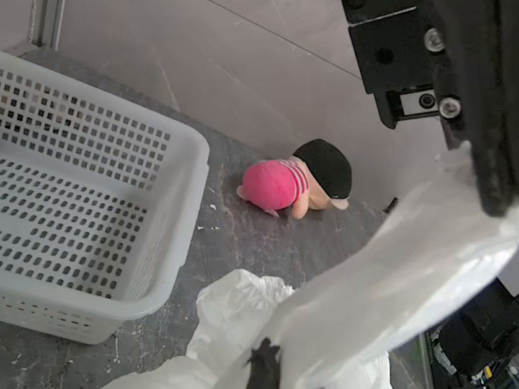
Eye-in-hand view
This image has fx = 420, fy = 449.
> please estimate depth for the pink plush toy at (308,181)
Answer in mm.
647 millimeters
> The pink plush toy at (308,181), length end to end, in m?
0.183 meters
